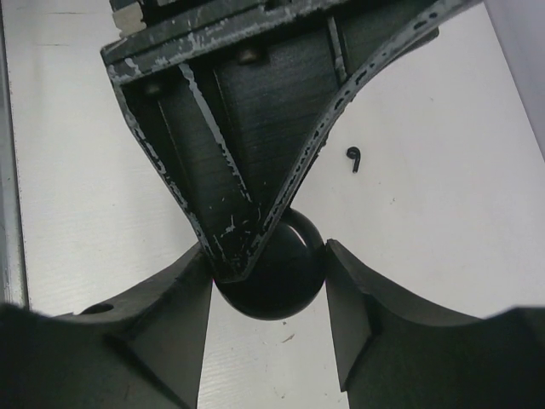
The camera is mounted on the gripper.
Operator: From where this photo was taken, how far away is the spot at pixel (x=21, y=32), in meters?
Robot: Seen from the camera, the spot at pixel (x=21, y=32) lies at a depth of 0.353 m.
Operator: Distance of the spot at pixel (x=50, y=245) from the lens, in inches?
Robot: The estimated depth of the spot at pixel (x=50, y=245) from the camera is 12.4 in.
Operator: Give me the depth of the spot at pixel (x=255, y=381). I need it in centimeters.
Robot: Measured from the camera, the spot at pixel (x=255, y=381) is 33.5 cm away.
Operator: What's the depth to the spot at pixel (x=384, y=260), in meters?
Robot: Seen from the camera, the spot at pixel (x=384, y=260) lies at a depth of 0.403 m.
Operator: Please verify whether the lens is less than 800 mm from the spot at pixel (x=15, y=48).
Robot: Yes
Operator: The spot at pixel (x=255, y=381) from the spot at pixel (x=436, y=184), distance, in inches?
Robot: The distance of the spot at pixel (x=255, y=381) from the spot at pixel (x=436, y=184) is about 13.2 in.
